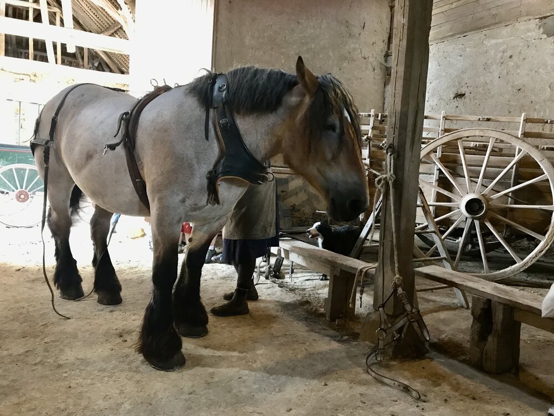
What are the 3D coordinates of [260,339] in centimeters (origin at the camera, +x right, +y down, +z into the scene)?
(-10, 83, 234)

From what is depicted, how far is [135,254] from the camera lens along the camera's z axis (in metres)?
4.42

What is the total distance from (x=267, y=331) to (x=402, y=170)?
1.34 metres

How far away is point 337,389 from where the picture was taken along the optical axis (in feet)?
5.88

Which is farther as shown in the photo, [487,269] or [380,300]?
[487,269]

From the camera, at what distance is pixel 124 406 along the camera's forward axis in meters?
1.58

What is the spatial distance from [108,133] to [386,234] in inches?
67.6

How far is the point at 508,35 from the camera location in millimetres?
6297

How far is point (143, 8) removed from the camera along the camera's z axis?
17.8ft

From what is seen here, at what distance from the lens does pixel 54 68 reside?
9203 mm

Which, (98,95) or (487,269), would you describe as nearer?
(98,95)

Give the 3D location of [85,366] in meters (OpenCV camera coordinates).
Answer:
(-0.98, 0.81, 1.89)

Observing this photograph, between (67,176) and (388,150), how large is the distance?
7.56 ft

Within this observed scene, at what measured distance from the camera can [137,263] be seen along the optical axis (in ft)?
13.2

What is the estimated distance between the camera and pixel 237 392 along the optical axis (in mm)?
1731

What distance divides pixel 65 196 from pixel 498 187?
409 cm

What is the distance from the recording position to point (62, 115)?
104 inches

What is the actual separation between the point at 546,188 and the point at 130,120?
3.81 m

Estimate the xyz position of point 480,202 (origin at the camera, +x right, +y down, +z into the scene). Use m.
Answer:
(1.91, -0.05, 3.50)

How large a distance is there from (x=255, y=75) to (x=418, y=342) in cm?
178

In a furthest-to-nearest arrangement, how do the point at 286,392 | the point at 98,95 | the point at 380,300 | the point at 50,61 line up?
the point at 50,61, the point at 98,95, the point at 380,300, the point at 286,392

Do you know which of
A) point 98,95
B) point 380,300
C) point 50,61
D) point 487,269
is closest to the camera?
point 380,300

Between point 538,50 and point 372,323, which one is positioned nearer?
point 372,323
